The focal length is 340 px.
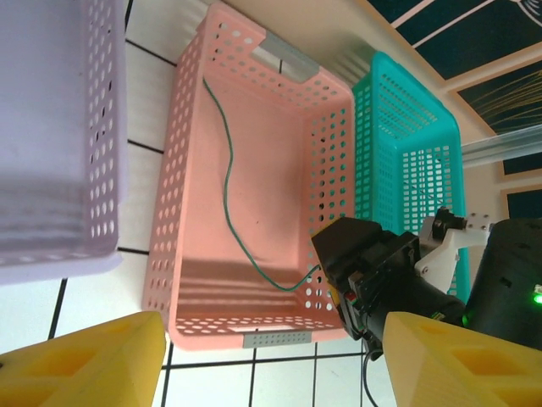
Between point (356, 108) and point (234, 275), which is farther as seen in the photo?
point (356, 108)

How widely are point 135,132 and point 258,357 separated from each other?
0.271m

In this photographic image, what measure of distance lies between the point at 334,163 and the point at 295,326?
0.199 m

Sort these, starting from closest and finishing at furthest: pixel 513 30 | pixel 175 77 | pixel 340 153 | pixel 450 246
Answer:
pixel 450 246
pixel 175 77
pixel 340 153
pixel 513 30

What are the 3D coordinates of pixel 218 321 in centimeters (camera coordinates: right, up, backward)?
(-4.7, -10.8, -31.0)

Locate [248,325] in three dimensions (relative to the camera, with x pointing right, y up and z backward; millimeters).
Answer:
(-20, -113, -316)

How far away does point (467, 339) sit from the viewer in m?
0.073

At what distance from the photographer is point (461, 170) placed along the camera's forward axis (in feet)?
1.832

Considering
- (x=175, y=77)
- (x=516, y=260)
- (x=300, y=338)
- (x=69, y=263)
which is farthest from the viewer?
(x=175, y=77)

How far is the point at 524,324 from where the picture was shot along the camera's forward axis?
0.154 m

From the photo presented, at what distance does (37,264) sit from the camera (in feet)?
0.618

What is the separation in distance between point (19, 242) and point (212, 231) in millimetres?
165

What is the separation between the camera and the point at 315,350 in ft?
1.411

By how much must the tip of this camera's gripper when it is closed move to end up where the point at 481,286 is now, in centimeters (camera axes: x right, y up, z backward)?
(10.9, -0.8, -7.9)

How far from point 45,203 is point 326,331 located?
27.2 cm

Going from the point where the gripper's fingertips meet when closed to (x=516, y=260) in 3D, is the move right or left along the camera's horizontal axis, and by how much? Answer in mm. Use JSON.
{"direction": "right", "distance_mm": 115}

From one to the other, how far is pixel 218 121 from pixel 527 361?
1.162 ft

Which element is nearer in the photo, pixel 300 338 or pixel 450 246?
pixel 450 246

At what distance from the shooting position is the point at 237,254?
37.0 cm

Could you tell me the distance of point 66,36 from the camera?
0.287 m

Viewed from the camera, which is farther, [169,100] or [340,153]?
[340,153]

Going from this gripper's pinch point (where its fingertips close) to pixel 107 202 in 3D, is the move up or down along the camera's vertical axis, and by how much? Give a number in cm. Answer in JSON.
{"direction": "up", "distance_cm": 3.6}

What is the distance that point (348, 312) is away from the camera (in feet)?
0.851

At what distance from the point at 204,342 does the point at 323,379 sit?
25.3 cm

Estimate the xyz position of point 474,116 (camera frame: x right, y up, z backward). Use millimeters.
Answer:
(400, 173, -646)

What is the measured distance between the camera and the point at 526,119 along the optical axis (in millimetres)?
644

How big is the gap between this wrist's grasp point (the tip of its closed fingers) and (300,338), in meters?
0.231
